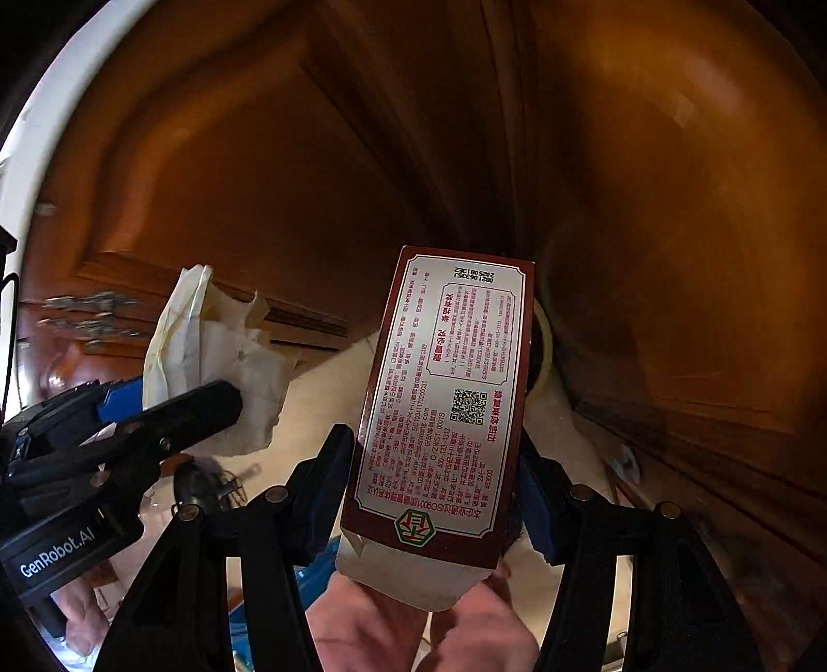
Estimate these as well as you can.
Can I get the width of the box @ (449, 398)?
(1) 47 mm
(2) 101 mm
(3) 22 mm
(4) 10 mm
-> (1)
